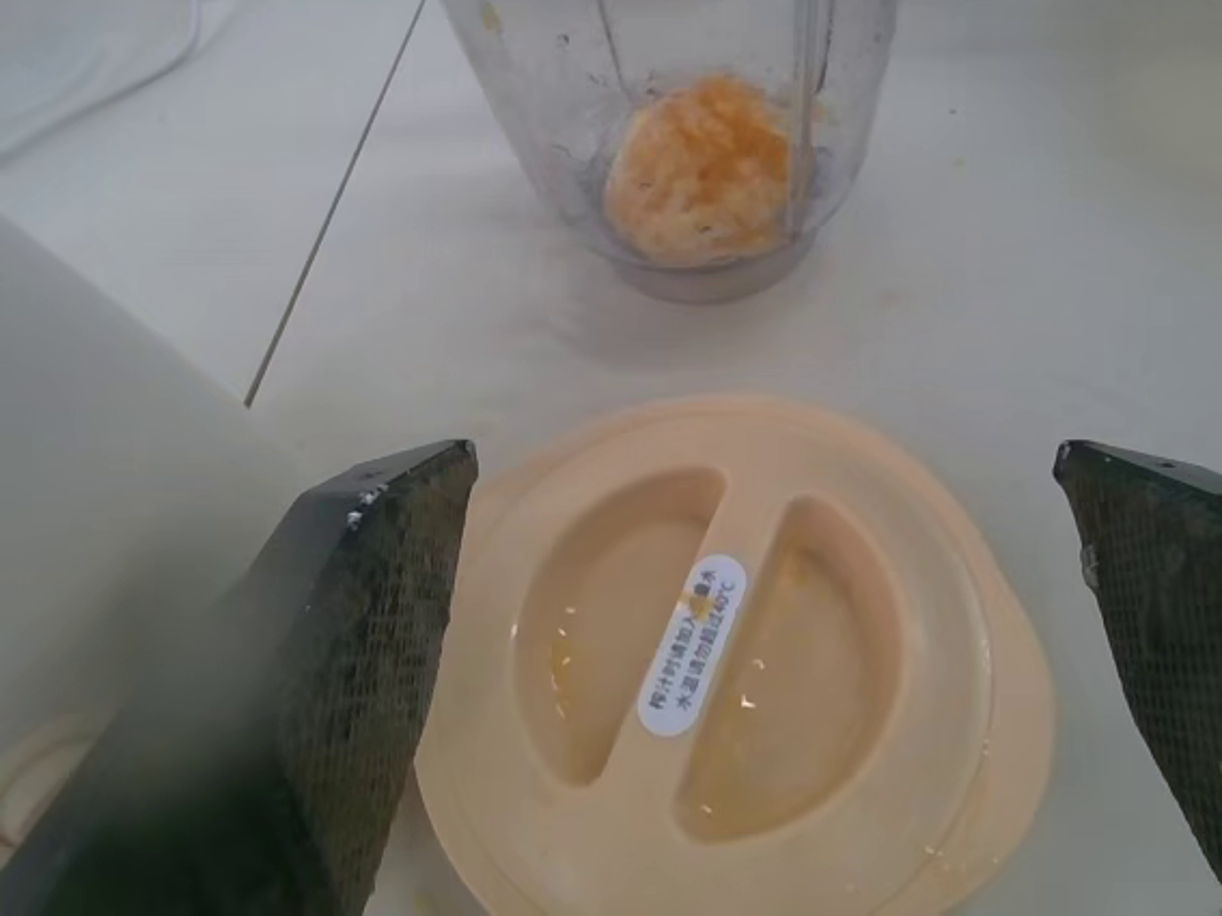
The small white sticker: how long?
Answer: Approximately 3.7cm
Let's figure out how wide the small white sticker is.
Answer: Approximately 1.1cm
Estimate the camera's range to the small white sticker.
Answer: Approximately 16.3cm
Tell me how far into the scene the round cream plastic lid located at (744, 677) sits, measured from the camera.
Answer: Approximately 17.3cm
